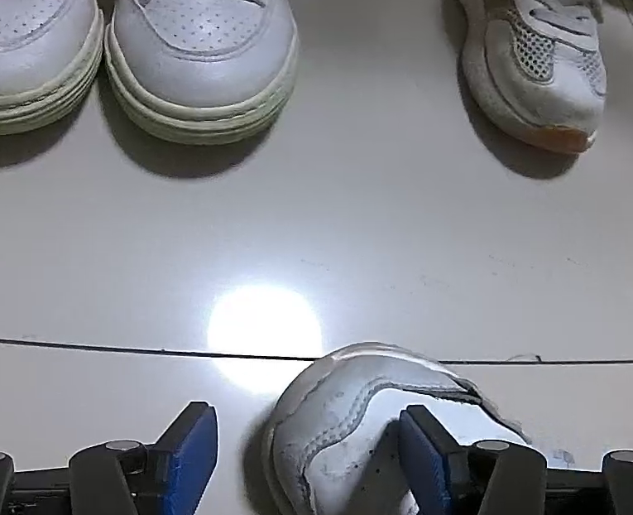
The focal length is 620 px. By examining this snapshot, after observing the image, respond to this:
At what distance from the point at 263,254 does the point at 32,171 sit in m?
0.091

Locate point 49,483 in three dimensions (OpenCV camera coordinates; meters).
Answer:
(-0.044, 0.037, 0.091)

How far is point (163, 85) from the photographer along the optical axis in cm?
20.0

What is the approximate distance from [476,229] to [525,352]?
54 mm

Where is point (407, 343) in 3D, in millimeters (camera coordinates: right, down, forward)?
(33, 31, 221)

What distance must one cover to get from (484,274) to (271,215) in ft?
0.290

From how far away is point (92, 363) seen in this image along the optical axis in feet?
0.616

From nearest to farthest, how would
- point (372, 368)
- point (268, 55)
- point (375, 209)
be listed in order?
point (372, 368)
point (268, 55)
point (375, 209)

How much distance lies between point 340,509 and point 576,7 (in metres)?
0.237

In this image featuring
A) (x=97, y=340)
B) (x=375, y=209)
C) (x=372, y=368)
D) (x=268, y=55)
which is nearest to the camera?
(x=372, y=368)

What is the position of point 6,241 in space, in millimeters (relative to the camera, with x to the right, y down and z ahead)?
(-107, -6, 195)

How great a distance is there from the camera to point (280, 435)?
0.161 m

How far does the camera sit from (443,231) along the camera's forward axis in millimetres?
244

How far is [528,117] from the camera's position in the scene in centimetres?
25.0

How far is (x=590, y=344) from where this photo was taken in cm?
24.4

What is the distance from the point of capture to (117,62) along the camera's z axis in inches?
8.18

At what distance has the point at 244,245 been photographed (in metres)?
0.219

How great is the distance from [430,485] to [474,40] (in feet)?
0.744

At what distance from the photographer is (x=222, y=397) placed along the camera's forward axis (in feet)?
0.642

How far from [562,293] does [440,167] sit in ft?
0.248

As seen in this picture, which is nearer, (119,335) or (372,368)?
(372,368)

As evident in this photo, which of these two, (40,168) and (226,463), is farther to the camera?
(40,168)
